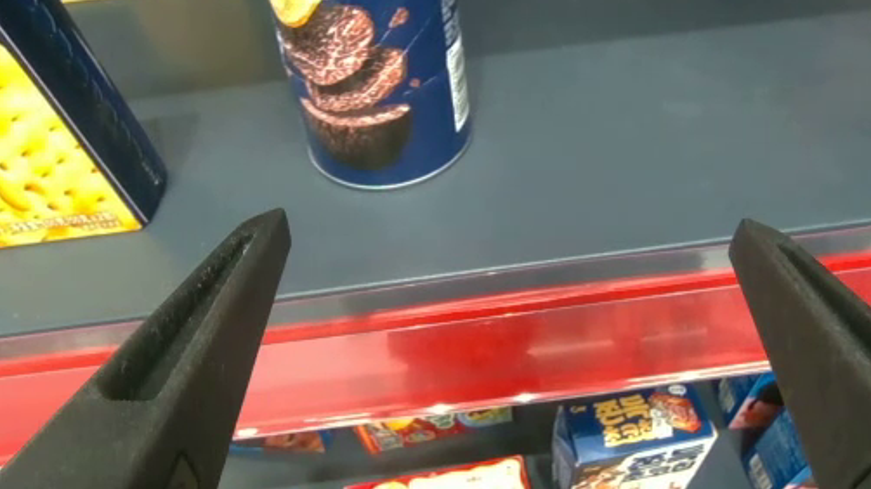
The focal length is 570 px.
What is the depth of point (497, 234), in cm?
19.6
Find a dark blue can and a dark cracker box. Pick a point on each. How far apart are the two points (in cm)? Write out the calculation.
Dark blue can: at (375, 70), depth ≈ 17.9 cm
Dark cracker box: at (14, 123), depth ≈ 17.5 cm
Gap across the image ≈ 11.3 cm
Depth gap = 17.9 - 17.5 = 0.4 cm
Distance = √(gap across the image² + depth gap²) = √(11.3² + 0.4²) = 11.3 cm
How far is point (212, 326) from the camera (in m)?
0.091
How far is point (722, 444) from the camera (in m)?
0.540
